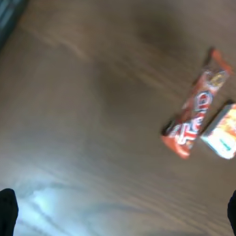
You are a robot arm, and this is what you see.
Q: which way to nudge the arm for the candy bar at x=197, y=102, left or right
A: Right.
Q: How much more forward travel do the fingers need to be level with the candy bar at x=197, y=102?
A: Roughly 9.9 inches.
